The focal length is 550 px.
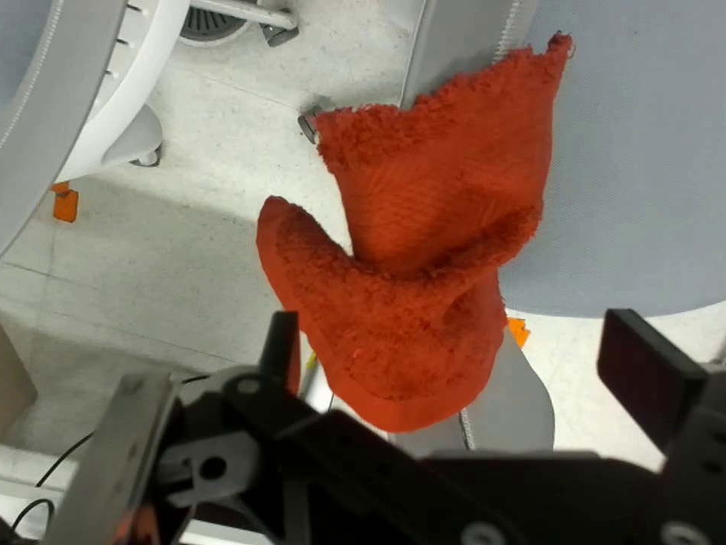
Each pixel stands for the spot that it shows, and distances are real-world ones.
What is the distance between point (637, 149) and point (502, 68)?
0.53m

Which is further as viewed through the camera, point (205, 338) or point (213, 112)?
point (205, 338)

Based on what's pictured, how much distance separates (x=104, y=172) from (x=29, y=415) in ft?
2.13

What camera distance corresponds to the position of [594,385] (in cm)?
143.4

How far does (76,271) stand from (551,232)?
1028mm

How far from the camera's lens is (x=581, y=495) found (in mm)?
87

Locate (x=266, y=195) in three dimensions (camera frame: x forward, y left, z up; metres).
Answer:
(1.199, 0.210, 0.167)

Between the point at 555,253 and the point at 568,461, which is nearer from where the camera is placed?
the point at 568,461

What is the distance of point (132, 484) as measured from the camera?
82mm

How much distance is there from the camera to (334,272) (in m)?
0.21

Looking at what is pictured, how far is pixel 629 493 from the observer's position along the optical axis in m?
0.09

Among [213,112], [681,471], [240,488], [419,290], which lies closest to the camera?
[681,471]

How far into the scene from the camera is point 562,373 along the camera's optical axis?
1.42m

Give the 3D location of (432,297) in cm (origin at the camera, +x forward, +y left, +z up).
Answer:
(20.8, -2.6, -0.9)

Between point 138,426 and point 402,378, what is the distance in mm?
139

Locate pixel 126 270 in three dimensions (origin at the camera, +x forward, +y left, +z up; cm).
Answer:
(124.0, 53.2, 0.4)

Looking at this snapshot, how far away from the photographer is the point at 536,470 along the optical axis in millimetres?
92

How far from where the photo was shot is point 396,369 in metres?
0.22

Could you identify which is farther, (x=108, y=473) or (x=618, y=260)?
(x=618, y=260)

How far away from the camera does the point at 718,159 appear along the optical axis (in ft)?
2.17

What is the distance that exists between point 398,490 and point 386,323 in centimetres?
13.5

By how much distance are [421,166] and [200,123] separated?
3.406 ft

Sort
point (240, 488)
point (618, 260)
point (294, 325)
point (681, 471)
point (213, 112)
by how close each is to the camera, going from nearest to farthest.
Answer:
point (681, 471) → point (240, 488) → point (294, 325) → point (618, 260) → point (213, 112)
